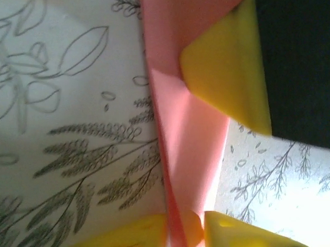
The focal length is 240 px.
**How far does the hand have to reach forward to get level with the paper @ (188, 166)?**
14 mm.

